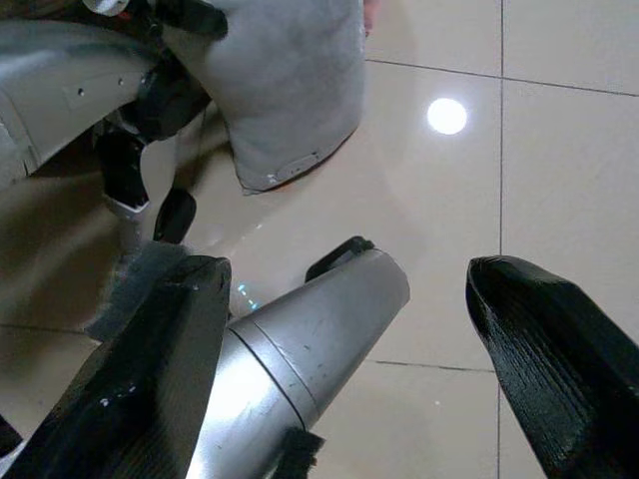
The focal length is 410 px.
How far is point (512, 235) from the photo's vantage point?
2.336 ft

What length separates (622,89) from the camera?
791mm

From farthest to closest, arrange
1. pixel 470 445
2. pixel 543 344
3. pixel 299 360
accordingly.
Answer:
pixel 470 445 → pixel 299 360 → pixel 543 344

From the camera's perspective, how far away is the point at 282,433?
18.9 cm

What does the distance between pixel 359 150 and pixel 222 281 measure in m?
0.648

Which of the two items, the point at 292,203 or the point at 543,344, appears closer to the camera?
the point at 543,344

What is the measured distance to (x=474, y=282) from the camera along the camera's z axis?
9.9 cm

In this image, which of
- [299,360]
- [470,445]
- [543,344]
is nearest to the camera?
[543,344]

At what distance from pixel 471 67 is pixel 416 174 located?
9.75 inches

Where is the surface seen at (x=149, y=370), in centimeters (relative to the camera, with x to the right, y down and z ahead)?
(-2.5, 2.0, 6.0)

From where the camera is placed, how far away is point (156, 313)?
2.65 inches

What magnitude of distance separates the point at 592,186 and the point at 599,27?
1.125 ft

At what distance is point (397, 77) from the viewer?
74.9 centimetres

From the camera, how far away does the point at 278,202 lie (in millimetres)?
691

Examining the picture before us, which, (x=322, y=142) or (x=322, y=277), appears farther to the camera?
(x=322, y=142)

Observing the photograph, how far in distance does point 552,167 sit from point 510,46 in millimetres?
254

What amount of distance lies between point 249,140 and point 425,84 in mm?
378

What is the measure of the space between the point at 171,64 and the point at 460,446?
66.9cm

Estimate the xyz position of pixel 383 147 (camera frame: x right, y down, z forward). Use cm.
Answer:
(11.5, -16.0, 72.2)

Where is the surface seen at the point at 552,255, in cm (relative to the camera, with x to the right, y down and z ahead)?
(41.0, 3.4, 71.0)

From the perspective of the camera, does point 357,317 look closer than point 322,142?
Yes

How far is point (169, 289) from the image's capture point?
73mm

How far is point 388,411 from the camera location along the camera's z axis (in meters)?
0.635
